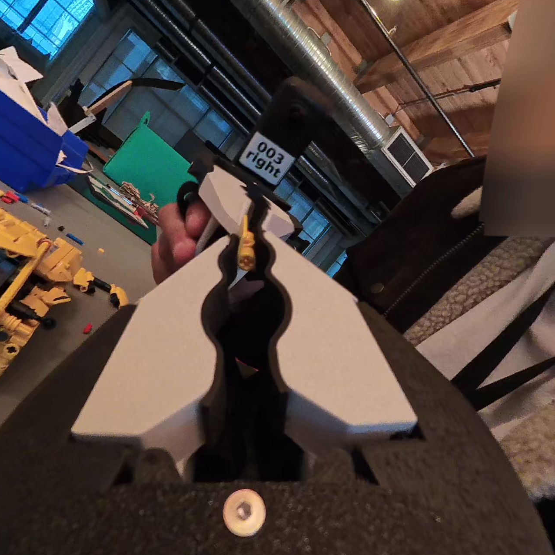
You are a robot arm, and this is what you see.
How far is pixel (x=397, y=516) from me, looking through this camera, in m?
0.052 meters
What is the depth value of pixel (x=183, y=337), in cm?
8.3 centimeters
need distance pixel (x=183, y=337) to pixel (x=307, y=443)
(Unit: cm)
3.6 centimeters
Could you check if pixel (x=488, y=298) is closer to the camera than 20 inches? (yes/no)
yes
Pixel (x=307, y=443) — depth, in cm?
7.4 centimeters
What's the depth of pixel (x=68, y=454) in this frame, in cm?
5.9 centimeters
